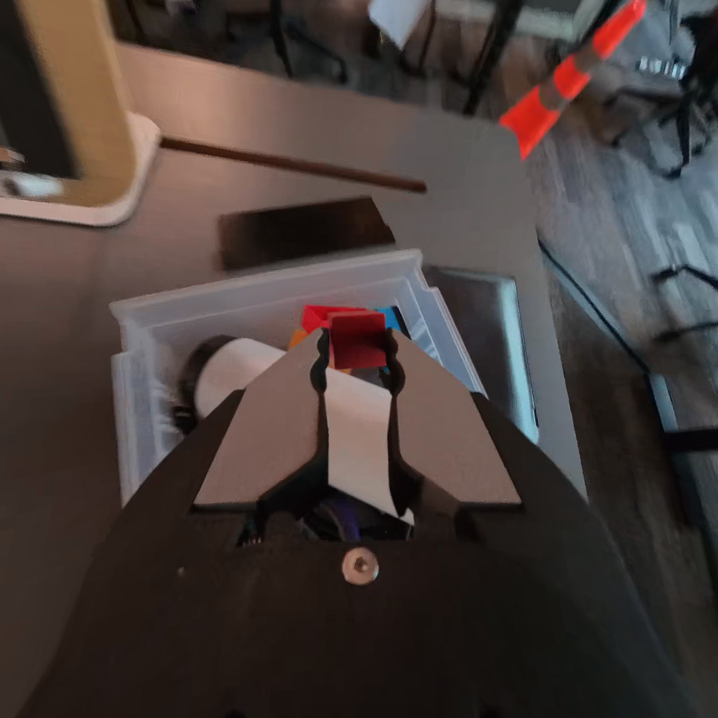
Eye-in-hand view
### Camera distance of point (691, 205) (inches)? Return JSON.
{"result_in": 68.3}

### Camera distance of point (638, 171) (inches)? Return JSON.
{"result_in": 69.3}

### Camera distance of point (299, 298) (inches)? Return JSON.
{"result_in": 9.2}

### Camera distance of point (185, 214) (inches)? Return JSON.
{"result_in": 13.1}

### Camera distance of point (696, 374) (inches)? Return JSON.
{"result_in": 51.6}

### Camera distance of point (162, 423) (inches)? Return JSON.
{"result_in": 7.7}

